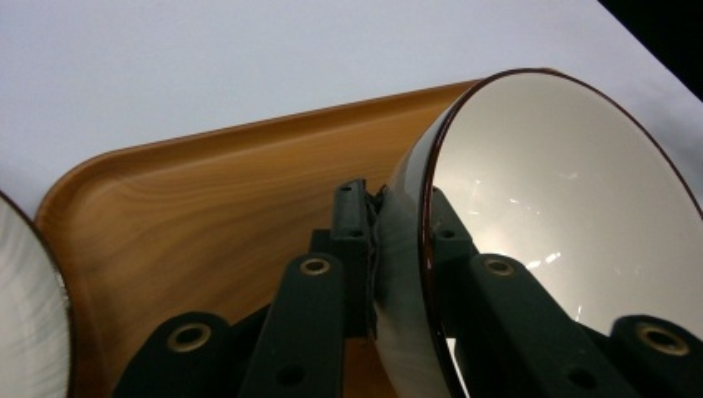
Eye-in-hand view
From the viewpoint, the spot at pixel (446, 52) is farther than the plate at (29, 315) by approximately 185 millimetres.
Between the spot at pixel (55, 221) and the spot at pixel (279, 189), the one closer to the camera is the spot at pixel (55, 221).
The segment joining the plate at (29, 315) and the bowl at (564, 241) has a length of 213 millimetres.
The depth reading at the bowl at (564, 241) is 173 millimetres.
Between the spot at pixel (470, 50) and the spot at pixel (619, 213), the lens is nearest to the spot at pixel (619, 213).
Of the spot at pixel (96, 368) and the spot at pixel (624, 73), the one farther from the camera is the spot at pixel (624, 73).
